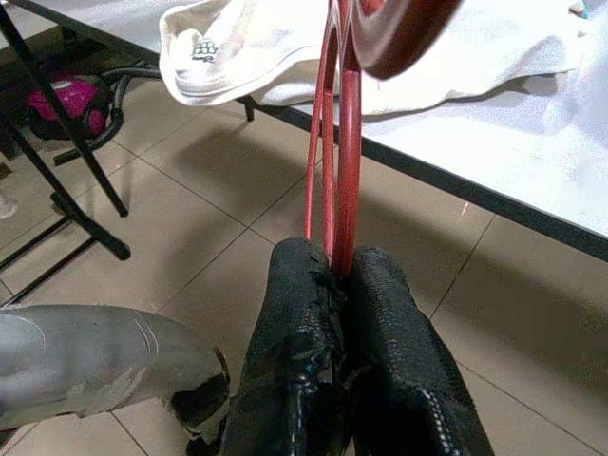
Q1. Which one is closer to the lens, the spot at (345, 238) or the spot at (77, 201), in this image?
A1. The spot at (345, 238) is closer.

Q2. Which one is closer to the lens, the spot at (79, 273) or the spot at (213, 75), in this image?
A2. The spot at (213, 75) is closer.

Q3. Which one is closer to the lens, the spot at (448, 182) or the spot at (221, 64), in this image?
A3. The spot at (448, 182) is closer.

Q4. Tell me the distance between the camera and the spot at (66, 233). In inches, please. No need to be exact.
A4. Around 49 inches.

Q5. Distance between the spot at (79, 273) and the spot at (345, 238) please
In inches, please. No need to be exact.
A5. The distance is about 48 inches.

